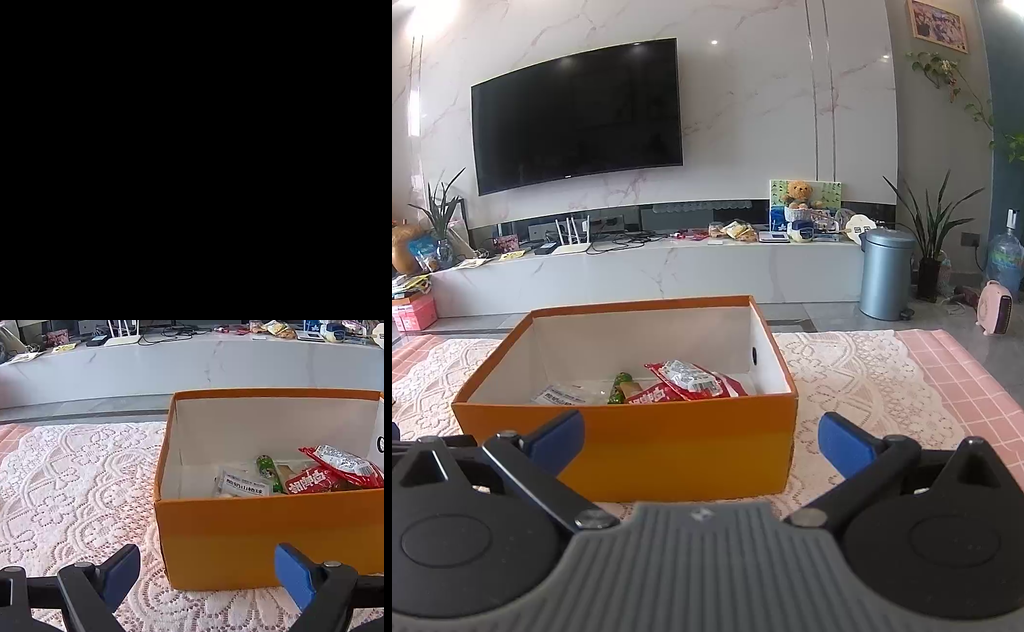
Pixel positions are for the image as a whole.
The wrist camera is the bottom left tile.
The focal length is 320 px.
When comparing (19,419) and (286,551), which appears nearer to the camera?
(286,551)

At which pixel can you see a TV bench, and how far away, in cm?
(189, 363), 160.0 cm

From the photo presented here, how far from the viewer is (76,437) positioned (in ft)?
1.825

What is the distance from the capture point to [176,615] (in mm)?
271

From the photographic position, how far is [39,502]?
0.415 meters

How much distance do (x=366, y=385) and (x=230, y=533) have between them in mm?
1691

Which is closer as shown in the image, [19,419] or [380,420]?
[380,420]

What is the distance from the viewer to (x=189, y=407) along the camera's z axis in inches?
15.67

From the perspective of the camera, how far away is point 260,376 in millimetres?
1608

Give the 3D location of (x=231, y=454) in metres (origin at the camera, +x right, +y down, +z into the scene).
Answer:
(0.055, -0.030, 0.440)

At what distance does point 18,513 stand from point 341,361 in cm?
163.6

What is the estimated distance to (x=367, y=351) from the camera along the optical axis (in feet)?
4.688

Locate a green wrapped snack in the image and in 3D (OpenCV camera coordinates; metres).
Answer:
[267, 468], at (0.095, -0.010, 0.401)

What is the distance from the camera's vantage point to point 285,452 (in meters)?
0.435

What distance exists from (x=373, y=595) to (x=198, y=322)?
1.902 meters

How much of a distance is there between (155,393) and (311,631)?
1.740 metres

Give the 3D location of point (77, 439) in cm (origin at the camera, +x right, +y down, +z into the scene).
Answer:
(-20.8, -6.6, 55.2)

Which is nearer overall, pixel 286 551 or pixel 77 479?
pixel 286 551

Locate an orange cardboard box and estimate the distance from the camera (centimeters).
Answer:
(309, 535), 24.1 centimeters

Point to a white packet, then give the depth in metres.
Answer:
(243, 485), 0.314 metres

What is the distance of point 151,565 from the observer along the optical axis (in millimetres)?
322
